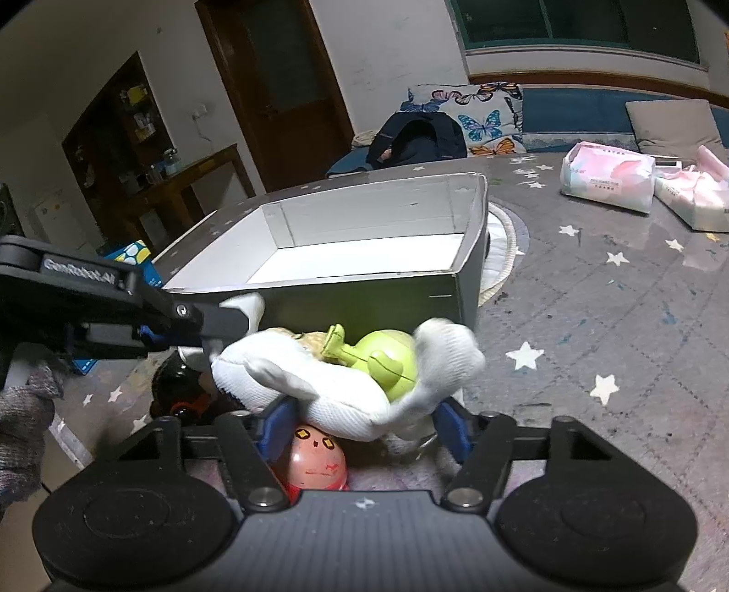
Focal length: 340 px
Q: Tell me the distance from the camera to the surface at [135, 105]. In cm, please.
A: 237.4 centimetres
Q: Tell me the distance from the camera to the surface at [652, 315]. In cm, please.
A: 18.9 centimetres
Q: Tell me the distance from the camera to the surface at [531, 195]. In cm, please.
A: 39.7 centimetres
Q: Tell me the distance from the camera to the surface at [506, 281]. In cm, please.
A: 27.3 centimetres
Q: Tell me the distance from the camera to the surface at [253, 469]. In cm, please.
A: 6.2 centimetres
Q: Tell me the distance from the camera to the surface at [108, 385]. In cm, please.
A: 32.3 centimetres
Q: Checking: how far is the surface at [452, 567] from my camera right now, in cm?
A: 3.6 centimetres
